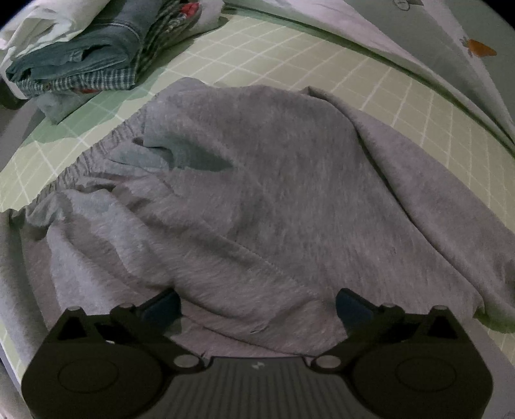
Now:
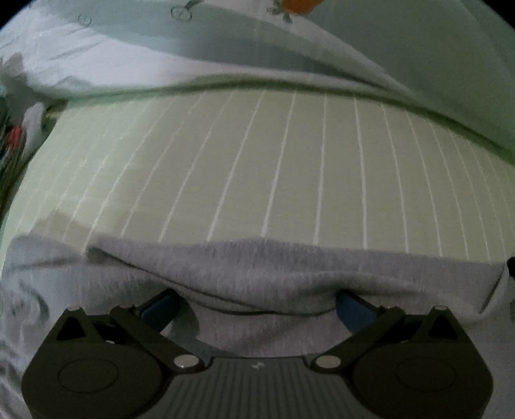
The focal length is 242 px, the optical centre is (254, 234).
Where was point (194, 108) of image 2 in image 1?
[361, 62]
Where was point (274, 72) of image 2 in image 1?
[414, 62]
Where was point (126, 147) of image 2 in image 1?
[307, 64]
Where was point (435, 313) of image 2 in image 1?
on the gripper
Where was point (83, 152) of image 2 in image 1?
[252, 52]
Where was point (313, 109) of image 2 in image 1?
[442, 101]
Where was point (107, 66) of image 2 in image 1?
out of view
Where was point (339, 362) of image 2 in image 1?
on the gripper
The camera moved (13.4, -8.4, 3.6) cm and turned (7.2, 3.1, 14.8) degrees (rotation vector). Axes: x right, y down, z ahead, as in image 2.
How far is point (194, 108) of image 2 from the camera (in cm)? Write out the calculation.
Match in image 1: (361, 62)
Lens distortion: too large to triangulate
Depth by eye ≈ 23.2 cm
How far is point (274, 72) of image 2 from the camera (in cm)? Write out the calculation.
Match in image 1: (414, 62)
Lens distortion: too large to triangulate
Depth by eye ≈ 24.3 cm
